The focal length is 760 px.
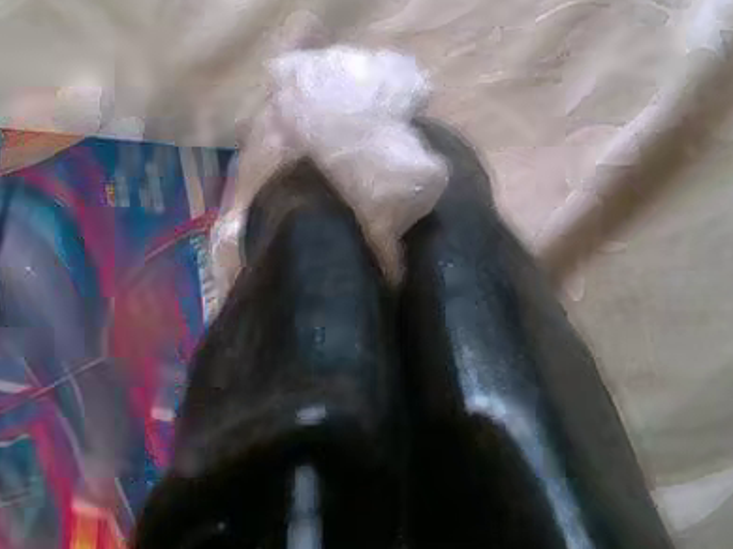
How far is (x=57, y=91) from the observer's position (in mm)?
258

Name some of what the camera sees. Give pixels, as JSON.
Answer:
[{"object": "small white wad", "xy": [346, 125]}]

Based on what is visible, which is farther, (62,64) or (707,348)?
(62,64)

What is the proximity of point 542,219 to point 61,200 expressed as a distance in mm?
146

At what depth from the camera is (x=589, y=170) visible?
23.3 centimetres

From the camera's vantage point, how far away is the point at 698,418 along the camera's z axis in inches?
8.27

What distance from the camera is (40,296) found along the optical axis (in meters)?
0.220

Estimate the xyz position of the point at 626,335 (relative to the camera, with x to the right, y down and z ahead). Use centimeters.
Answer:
(7.4, 1.7, 21.8)

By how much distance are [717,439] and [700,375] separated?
1.7cm

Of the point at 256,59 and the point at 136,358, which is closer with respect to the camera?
the point at 136,358

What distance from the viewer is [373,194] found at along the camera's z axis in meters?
0.068

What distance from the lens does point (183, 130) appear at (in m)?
0.242

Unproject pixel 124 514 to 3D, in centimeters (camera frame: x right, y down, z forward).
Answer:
(-6.2, 6.2, 19.9)

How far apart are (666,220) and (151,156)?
6.19 inches

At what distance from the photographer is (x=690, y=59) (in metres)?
0.243

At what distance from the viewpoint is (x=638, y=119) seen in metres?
0.237

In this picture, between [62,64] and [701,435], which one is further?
[62,64]
